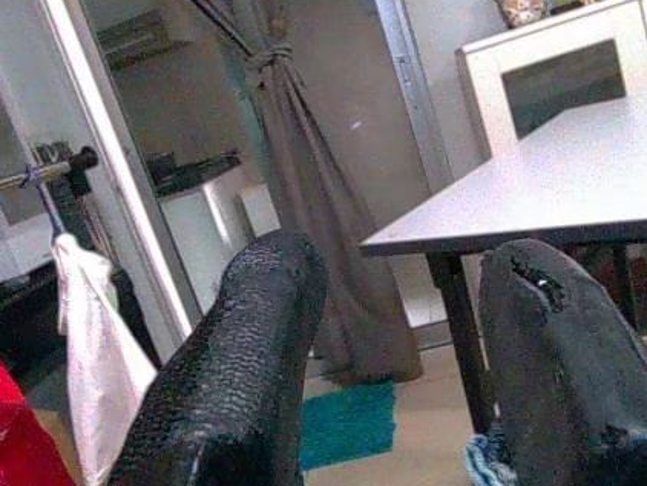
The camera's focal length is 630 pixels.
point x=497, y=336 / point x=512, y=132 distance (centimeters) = 124.2
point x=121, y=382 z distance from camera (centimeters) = 69.2
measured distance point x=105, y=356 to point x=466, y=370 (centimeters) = 42.0
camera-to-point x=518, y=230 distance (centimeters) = 57.3
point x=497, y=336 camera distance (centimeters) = 8.5
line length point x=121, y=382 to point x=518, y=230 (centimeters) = 45.1
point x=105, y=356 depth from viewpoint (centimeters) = 68.6
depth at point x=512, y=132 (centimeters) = 124.8
